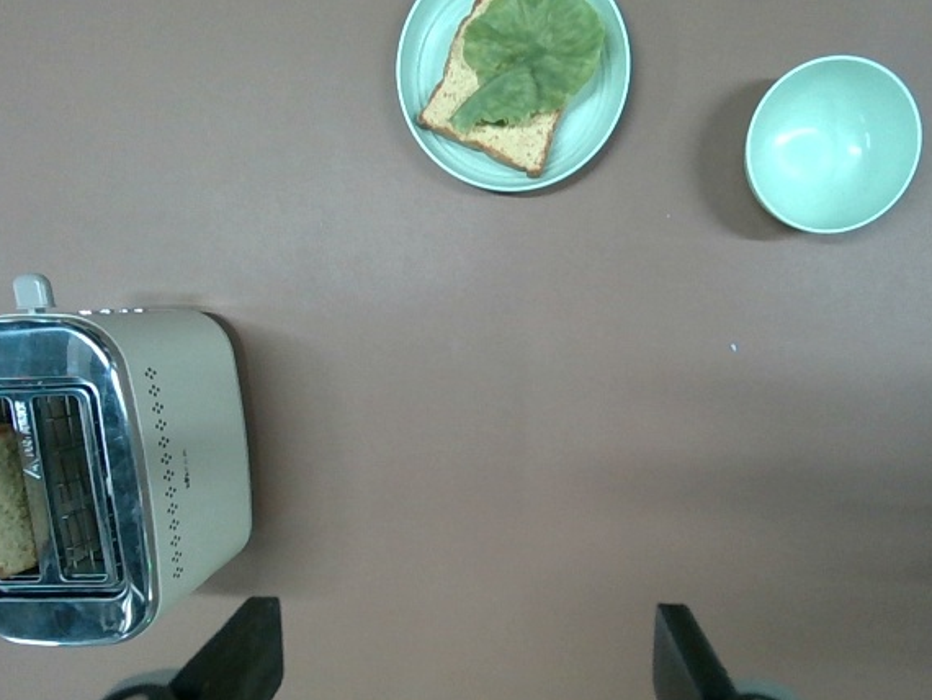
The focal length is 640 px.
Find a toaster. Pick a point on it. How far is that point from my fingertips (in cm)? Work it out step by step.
Where the fingertips would meet: at (468, 637), depth ~ 16.4 cm
Toaster: at (120, 399), depth ~ 44.8 cm
Forward = object depth - fingertip depth = 44.8 - 16.4 = 28.4 cm
Right of the fingertips ~ -26.6 cm
Down from the fingertips ~ -6.1 cm
Straight-line distance = sqrt(forward**2 + right**2 + down**2) = sqrt(28.4**2 + (-26.6)**2 + (-6.1)**2) = 39.4 cm
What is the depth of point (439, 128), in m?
0.54
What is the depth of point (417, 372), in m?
0.60
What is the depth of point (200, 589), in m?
0.65
